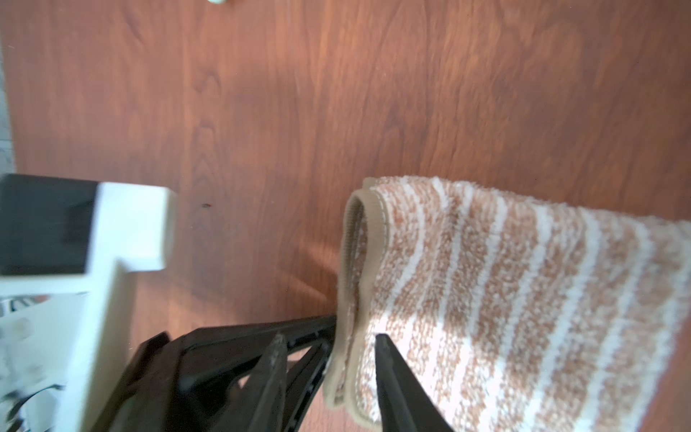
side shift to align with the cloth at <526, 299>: 8 centimeters to the right
